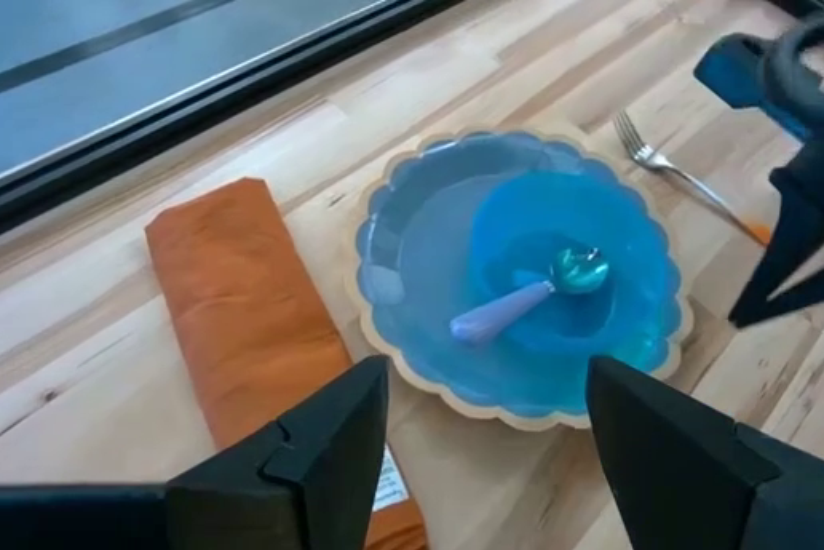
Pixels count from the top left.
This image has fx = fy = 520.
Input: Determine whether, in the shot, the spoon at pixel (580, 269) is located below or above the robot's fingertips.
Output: above
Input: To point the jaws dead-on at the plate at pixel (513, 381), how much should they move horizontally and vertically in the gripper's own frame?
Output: 1.0 inches right, 3.9 inches down
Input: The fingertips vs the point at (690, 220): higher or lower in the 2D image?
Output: lower
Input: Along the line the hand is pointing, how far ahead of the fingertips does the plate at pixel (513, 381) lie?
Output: 6.8 inches
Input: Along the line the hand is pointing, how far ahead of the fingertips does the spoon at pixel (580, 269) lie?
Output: 9.0 inches
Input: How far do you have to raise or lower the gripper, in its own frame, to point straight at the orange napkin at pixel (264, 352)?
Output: 2.7 inches down
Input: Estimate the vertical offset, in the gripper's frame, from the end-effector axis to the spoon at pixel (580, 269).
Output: 1.8 inches down
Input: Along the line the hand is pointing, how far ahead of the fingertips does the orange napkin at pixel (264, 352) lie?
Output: 6.0 inches
